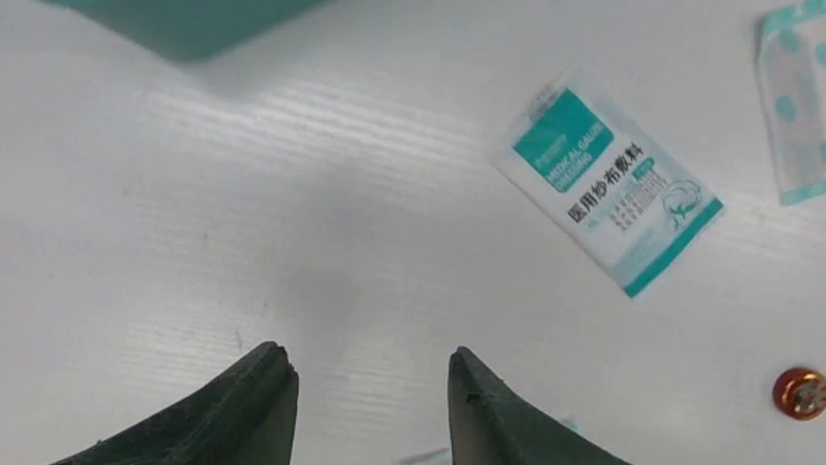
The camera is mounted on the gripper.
What gripper opening do I need for the gauze dressing packet located at (583, 161)? Give it in cm. Round it. Tell me briefly.
Answer:
About 6 cm, judging by the image.
How long is the gauze dressing packet located at (583, 161) at its longest point? Give it in cm. Round it. Tell me briefly.
Answer:
close to 10 cm
Let me know the depth of the gauze dressing packet located at (583, 161). Give it in cm. Round it. Tell me briefly.
Answer:
Approximately 29 cm.
